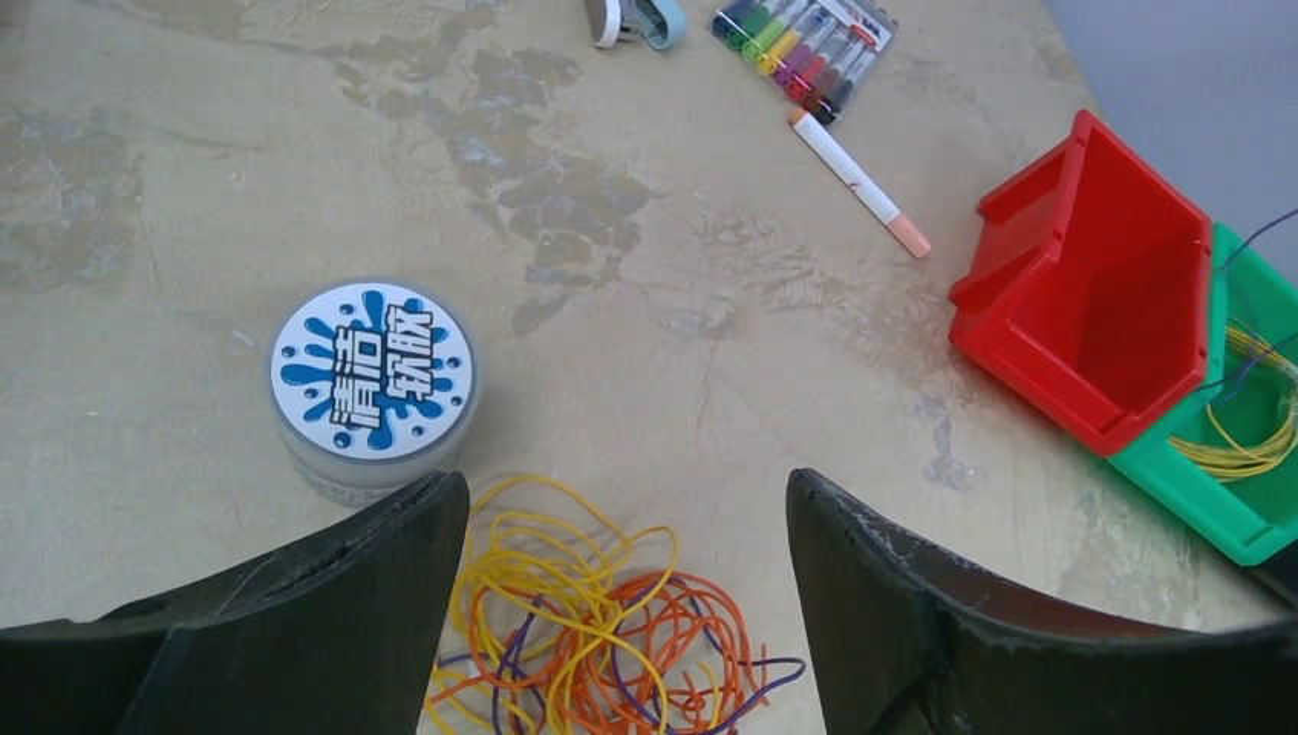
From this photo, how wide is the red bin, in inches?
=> 6.8 in
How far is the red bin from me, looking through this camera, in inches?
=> 18.6 in
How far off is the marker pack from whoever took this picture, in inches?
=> 17.2 in
